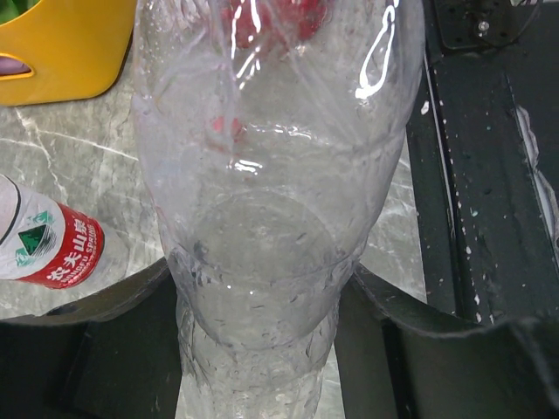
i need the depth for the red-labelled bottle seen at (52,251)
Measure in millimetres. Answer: about 231 mm
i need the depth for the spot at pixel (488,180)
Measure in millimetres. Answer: about 286 mm
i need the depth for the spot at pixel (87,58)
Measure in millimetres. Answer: about 353 mm
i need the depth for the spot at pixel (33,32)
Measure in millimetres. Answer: about 302 mm
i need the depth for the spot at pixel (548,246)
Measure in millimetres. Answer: about 259 mm
